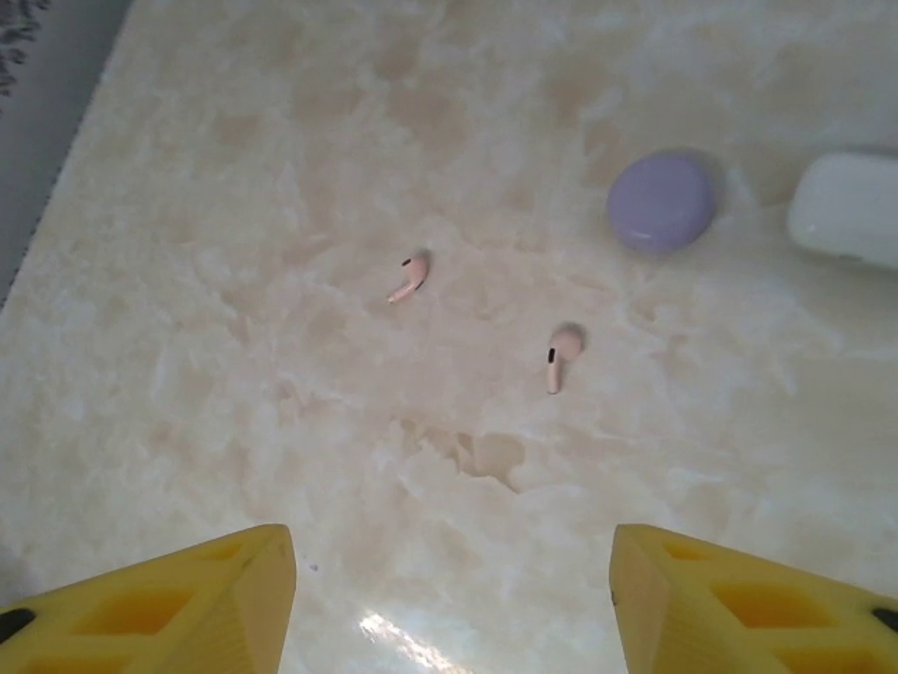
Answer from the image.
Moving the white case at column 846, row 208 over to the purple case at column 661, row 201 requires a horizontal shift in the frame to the left.
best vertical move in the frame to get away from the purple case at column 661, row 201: down
